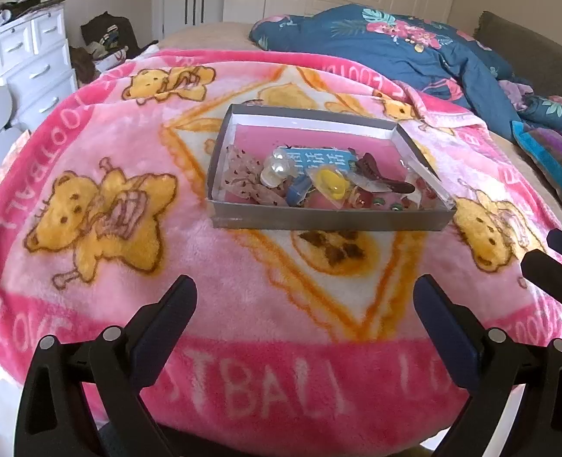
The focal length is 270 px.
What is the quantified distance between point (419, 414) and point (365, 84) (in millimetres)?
655

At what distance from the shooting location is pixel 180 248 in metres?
0.256

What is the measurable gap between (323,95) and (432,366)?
0.546 m

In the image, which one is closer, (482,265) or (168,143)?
(482,265)

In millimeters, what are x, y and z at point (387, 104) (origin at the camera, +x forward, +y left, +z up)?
(522, -238, 278)

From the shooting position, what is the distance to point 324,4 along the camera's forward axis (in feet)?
6.151

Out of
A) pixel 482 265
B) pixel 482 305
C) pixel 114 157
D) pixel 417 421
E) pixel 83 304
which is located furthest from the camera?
pixel 114 157

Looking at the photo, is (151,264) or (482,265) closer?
(151,264)

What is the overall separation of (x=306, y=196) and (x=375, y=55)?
529 mm

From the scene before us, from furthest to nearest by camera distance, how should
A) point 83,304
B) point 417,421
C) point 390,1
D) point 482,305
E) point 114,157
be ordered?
point 390,1 → point 114,157 → point 482,305 → point 83,304 → point 417,421

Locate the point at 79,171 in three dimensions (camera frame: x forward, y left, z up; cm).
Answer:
(30.5, 30.2, 7.6)

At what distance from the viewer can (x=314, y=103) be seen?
0.503 m

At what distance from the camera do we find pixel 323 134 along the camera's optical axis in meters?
0.427

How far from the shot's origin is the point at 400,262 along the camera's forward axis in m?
0.270

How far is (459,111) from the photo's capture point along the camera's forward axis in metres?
0.535

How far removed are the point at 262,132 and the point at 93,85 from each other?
385 mm

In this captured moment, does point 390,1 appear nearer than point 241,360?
No

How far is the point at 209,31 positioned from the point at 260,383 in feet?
4.794

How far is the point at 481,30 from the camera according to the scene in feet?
4.027

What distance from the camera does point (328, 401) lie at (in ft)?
0.584

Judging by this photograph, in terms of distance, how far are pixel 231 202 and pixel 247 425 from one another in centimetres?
19.8

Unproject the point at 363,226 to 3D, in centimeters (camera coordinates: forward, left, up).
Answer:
(28.9, -9.2, 0.1)

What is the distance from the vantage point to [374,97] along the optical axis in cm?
52.6
